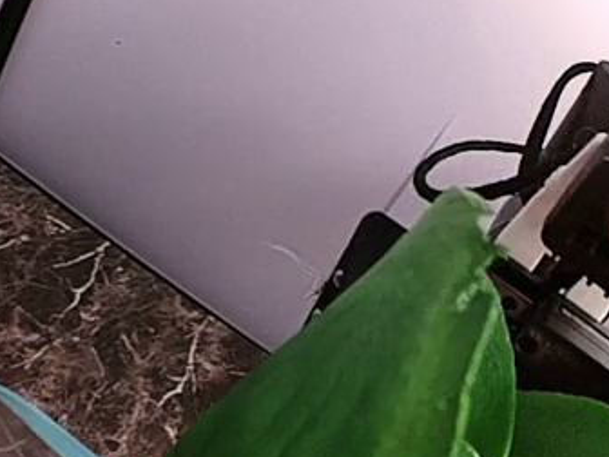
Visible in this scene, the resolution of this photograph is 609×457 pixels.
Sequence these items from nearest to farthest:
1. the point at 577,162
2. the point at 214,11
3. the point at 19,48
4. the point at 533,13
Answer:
the point at 577,162 → the point at 533,13 → the point at 214,11 → the point at 19,48

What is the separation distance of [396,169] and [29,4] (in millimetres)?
578

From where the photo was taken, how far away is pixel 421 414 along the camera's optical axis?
0.253 feet

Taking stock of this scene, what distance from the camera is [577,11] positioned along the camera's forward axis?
68.5 cm

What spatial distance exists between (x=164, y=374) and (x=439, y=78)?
490 millimetres

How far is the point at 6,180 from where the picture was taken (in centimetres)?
79.6

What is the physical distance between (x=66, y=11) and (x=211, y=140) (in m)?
0.286

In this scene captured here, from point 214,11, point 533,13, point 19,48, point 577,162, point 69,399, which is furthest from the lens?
point 19,48

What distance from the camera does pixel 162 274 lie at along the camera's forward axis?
34.94 inches

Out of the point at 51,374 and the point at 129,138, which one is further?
the point at 129,138

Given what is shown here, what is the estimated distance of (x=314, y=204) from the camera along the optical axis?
2.764 feet

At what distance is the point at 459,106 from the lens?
0.758 m

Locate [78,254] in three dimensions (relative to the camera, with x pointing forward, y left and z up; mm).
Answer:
(772, 293, -35)

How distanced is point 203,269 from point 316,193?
21.0cm

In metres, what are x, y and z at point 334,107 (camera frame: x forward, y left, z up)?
(0.789, -0.040, 0.154)

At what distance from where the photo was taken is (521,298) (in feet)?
0.719

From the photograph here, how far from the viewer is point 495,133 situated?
0.761m

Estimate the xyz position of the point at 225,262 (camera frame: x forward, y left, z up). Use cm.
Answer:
(90.0, 11.5, -4.9)

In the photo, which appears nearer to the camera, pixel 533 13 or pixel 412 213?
pixel 533 13

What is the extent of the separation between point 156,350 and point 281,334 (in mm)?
246

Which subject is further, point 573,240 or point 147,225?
point 147,225

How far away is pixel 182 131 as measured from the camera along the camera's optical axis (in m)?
0.839

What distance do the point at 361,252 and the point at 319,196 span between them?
627mm
